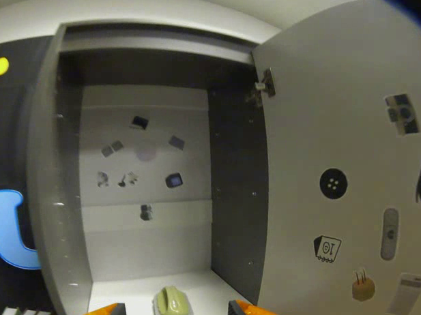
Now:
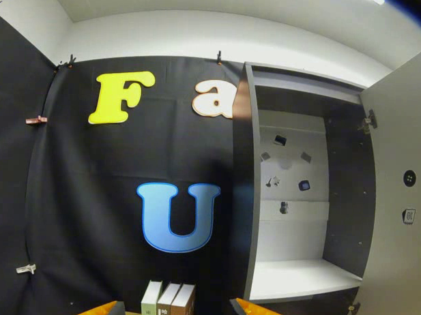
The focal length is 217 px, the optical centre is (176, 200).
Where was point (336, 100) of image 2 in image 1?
[218, 60]
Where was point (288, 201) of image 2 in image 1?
[152, 203]
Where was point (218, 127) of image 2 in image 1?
hidden
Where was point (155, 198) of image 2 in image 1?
[0, 208]
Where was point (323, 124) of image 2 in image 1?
[206, 98]
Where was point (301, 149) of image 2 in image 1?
[170, 133]
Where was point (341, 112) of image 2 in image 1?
[229, 79]
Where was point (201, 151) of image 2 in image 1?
hidden
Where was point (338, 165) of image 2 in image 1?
[221, 151]
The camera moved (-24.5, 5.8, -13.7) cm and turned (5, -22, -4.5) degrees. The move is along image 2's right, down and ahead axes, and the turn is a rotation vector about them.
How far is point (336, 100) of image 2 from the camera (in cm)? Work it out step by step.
Match in image 1: (218, 60)
Lens distortion: too large to triangulate
Estimated depth ≈ 43.9 cm
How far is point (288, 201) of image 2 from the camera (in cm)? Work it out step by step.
Match in image 1: (152, 203)
Lens distortion: too large to triangulate
Estimated depth ≈ 68.9 cm
